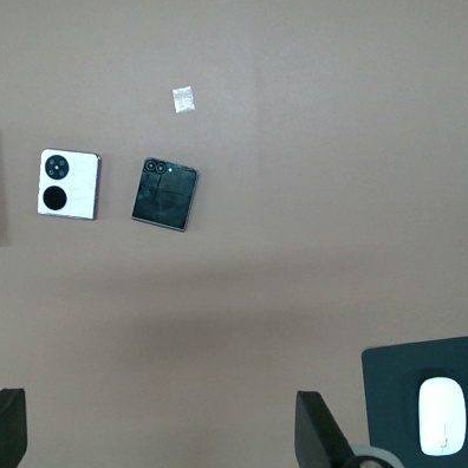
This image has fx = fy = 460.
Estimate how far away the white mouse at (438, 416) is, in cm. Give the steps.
Physical size ~ 6.0 cm
Edge pixels: (418, 416), (465, 416)
Size in pixels = 465 - 418 = 47 px
Distance from the camera = focal length * physical size / size in pixels = 460 * 6.0 / 47 = 58.7 cm
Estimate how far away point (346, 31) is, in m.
0.56
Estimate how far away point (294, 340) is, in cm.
62.0
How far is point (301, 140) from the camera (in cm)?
58.5
